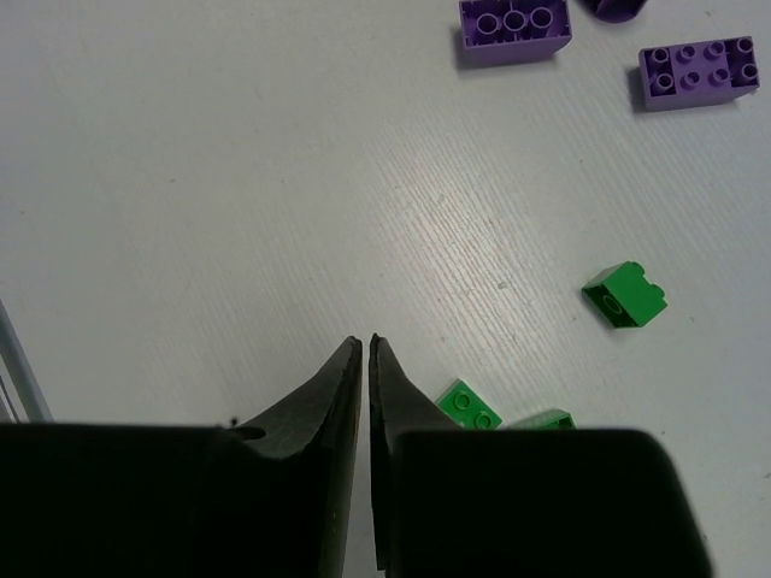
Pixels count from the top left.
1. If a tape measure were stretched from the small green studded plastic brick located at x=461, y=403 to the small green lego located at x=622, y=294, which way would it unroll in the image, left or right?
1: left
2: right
2
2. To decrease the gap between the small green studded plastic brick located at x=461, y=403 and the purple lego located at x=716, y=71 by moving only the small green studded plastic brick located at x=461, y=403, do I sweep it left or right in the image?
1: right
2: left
1
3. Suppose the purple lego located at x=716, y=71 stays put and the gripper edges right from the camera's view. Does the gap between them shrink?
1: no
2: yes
2
